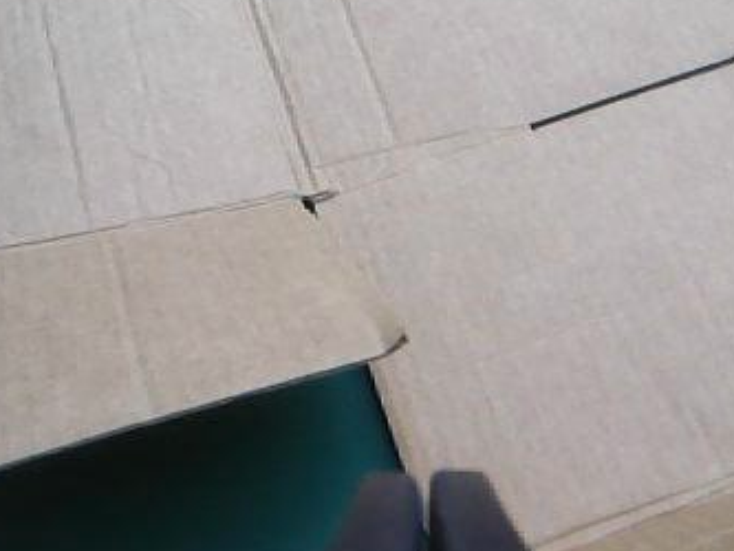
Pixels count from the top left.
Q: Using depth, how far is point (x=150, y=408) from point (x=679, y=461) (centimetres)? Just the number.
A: 11.6
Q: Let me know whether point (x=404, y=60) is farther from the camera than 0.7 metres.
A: no
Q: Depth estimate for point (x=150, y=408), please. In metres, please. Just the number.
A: 0.197
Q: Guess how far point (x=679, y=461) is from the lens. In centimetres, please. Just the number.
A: 23.8
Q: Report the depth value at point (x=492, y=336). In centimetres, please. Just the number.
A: 25.6
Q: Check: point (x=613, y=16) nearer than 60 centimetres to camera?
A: yes
